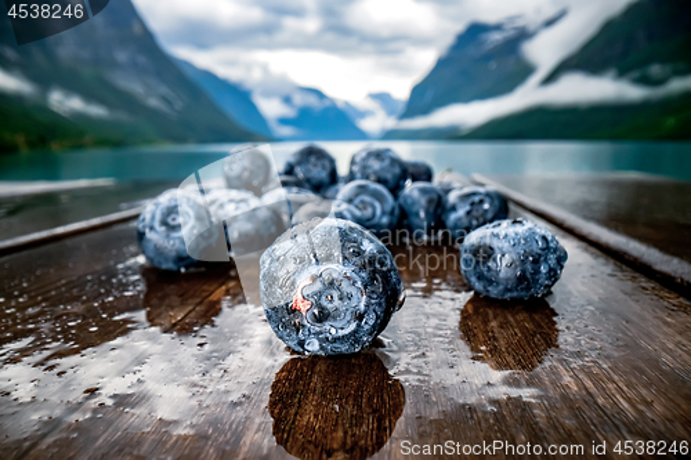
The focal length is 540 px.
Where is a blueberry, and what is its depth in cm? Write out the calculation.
Pixel: (329, 288)
Edge pixels: (260, 281), (404, 293)
Apparent size = √((404 - 260)² + (293 - 281)²) = 144 px
Actual size ≈ 1.6 cm
Depth = focal length · actual size / apparent size = 540 · 1.6 / 144 = 6.0 cm
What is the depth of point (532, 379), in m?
0.054
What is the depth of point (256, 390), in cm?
5.3
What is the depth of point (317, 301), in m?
0.058
